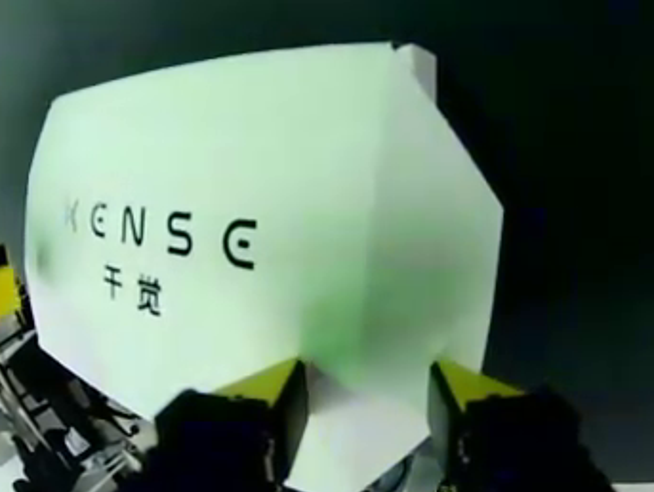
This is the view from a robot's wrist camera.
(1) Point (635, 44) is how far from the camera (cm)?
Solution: Its depth is about 9.3 cm.
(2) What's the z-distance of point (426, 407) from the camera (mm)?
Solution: Somewhere near 121 mm.
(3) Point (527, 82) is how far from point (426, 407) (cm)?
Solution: Approximately 11.5 cm.
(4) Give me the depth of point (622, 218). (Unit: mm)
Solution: I'd estimate 117 mm.
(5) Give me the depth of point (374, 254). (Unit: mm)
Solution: Maybe 111 mm.
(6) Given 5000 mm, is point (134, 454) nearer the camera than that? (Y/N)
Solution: Y
